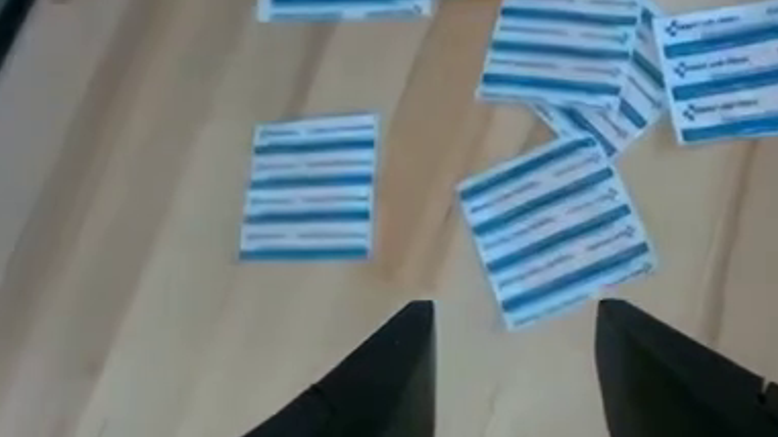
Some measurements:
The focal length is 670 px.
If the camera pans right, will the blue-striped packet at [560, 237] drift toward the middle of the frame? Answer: yes
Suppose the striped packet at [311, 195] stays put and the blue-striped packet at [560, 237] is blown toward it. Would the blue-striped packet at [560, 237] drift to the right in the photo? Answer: no
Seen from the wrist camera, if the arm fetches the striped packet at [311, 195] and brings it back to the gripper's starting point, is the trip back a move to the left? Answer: no
